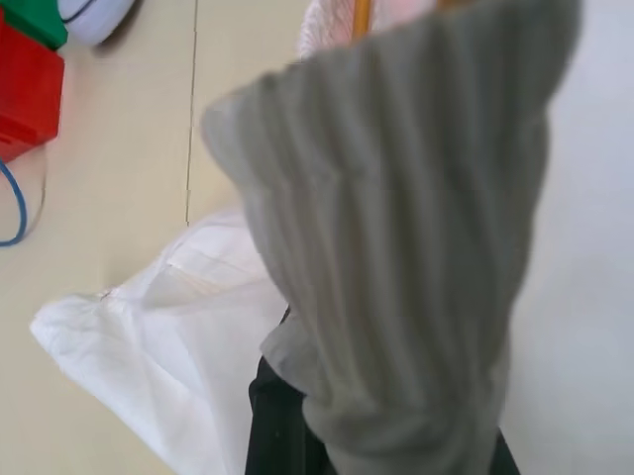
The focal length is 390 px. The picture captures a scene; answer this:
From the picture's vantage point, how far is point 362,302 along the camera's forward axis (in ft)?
0.274

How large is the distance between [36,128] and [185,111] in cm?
20.3

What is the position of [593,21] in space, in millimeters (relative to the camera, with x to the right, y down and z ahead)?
(115, -91, 161)

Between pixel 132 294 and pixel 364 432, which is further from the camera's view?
pixel 132 294

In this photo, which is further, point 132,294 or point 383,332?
point 132,294

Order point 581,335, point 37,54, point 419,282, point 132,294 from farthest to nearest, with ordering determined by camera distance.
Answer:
1. point 37,54
2. point 132,294
3. point 581,335
4. point 419,282

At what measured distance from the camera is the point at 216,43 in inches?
11.96

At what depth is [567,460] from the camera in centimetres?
13.6

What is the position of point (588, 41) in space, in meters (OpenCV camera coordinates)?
(0.112, -0.082, 0.159)

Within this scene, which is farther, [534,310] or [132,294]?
[132,294]

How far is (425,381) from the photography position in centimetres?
7.4

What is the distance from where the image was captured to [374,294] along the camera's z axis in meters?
0.085

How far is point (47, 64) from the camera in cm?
41.3

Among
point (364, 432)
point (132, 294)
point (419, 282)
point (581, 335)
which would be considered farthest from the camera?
point (132, 294)

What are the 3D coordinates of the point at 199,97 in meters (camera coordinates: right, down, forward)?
(-0.089, -0.108, 0.296)

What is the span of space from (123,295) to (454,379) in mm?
192

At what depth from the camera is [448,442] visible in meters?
0.067

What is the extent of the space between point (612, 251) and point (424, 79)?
0.098m

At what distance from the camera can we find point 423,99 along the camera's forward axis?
10.7 centimetres

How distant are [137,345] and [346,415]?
0.538ft

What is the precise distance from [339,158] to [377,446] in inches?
2.71

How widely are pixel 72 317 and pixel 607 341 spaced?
25.3 centimetres

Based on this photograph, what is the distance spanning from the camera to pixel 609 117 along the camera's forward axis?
150 millimetres
